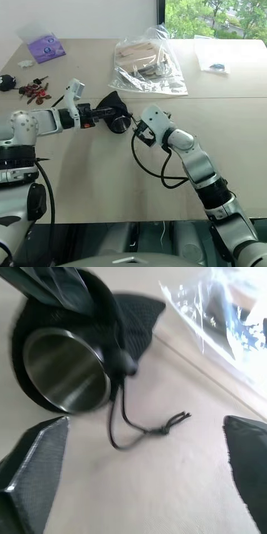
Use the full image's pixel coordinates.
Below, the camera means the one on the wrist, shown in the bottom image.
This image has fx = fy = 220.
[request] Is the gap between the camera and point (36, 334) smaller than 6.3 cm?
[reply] No.
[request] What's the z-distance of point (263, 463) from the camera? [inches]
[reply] 2.8 in.
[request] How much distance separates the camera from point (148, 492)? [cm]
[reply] 13.4 cm.
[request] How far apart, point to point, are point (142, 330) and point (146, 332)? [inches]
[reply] 0.2 in.
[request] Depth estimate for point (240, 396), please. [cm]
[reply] 20.8 cm.
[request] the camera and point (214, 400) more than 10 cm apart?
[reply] Yes.
